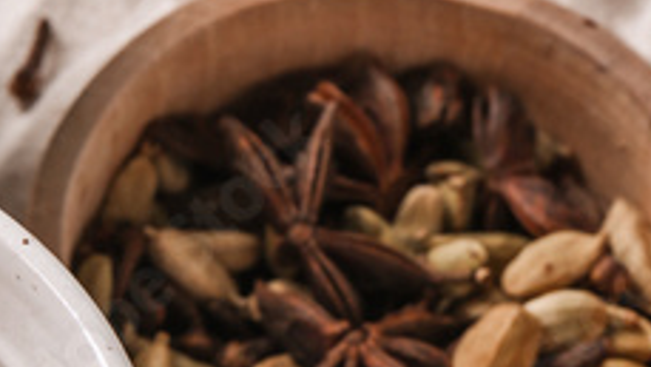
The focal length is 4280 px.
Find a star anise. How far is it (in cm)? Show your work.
Pixel: (314, 189)
Edges: (311, 89), (362, 317)
Span in pixels = sqrt((362 - 311)^2 + (317 - 89)^2) = 234 px
Physical span ≈ 2.7 cm
Depth = focal length * physical span / span in pixels = 4280 * 2.7 / 234 = 49.4 cm
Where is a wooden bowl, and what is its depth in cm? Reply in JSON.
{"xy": [569, 109], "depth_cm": 50.2}
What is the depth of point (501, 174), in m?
0.504
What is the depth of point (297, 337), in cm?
48.7
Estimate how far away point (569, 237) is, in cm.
49.4
